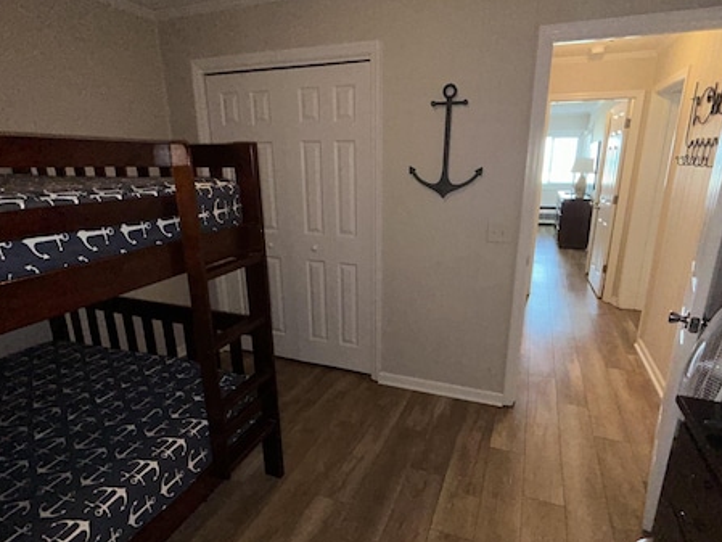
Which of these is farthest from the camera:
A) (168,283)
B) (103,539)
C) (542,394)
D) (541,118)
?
(168,283)

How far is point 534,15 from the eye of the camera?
1.95 meters

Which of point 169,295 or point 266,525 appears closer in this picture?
point 266,525

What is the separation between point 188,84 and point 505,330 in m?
2.67

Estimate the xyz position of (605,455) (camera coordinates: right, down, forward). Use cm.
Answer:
(127, 96, 198)

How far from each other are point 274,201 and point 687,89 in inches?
120

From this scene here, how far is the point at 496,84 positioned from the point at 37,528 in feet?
8.16

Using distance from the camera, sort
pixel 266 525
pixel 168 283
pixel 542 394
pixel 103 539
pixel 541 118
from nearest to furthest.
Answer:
pixel 103 539 → pixel 266 525 → pixel 541 118 → pixel 542 394 → pixel 168 283

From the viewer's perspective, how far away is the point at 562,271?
545 cm

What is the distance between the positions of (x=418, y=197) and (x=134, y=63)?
6.81 ft

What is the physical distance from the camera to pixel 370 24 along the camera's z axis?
2265mm

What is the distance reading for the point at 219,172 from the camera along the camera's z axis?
5.53ft

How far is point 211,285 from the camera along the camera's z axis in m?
3.21

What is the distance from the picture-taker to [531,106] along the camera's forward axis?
6.66ft

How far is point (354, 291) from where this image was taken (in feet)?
9.00

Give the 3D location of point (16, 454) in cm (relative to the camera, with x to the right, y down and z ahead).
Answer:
(-114, 61, 135)

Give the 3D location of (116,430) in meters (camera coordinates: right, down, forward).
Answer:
(-0.87, 0.58, 1.45)

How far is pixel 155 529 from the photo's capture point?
130cm

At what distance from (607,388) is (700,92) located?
6.63ft

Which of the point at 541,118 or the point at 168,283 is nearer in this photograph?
the point at 541,118

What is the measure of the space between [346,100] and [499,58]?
35.2 inches

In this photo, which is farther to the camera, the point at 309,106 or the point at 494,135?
the point at 309,106

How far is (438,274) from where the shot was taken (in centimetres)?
244
